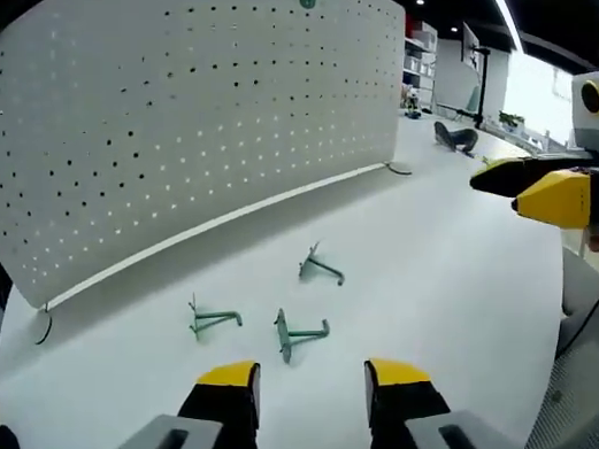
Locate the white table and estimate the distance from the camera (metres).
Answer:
(440,301), 0.203 metres

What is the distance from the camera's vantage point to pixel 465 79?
10.771ft

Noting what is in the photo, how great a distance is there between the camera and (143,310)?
0.20 metres

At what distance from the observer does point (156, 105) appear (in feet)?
0.67

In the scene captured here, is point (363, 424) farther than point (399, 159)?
No

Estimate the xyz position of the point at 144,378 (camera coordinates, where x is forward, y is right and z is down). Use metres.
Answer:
(0.141, -0.133, 0.123)

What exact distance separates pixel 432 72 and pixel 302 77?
16.158ft

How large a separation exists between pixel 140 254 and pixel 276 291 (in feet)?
0.62

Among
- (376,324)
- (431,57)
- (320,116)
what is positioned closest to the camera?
(376,324)

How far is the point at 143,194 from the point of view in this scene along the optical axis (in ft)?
0.78

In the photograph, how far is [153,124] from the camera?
0.692 ft

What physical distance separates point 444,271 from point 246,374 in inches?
9.44

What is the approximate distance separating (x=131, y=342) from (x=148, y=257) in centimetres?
12.4

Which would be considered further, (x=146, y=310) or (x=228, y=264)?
(x=228, y=264)

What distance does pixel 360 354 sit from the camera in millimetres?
167

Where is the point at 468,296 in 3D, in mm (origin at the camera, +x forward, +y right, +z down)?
(203, 179, 72)

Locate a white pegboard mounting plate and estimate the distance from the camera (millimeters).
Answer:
[164, 117], 216 millimeters

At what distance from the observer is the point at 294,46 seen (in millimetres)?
258

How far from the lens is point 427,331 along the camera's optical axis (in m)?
0.18
